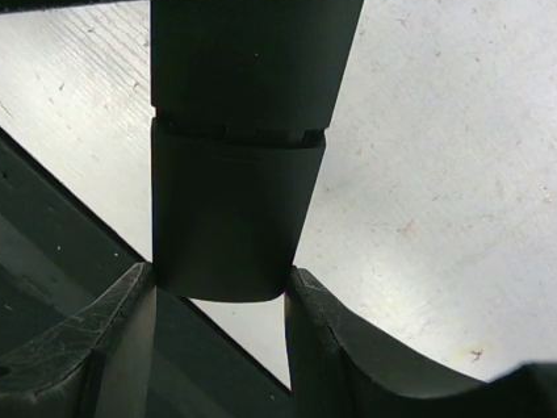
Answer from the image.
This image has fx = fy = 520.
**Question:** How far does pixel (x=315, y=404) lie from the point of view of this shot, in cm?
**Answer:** 9.0 cm

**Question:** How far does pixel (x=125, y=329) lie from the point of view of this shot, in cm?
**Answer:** 9.2 cm

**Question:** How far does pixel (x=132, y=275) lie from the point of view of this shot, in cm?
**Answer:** 12.8 cm

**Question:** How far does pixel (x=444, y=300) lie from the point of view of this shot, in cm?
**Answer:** 32.1 cm

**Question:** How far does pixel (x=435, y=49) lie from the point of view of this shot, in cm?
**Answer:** 26.5 cm

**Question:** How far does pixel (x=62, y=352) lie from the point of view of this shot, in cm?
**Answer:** 7.9 cm

